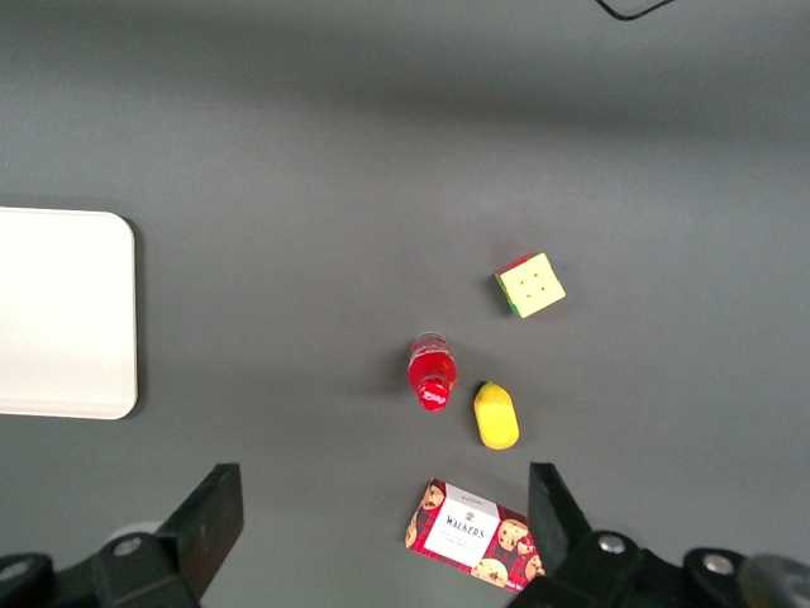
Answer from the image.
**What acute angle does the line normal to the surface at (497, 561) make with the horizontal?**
88°

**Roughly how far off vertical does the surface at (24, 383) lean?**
90°

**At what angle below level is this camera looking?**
84°

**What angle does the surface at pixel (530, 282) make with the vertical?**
88°

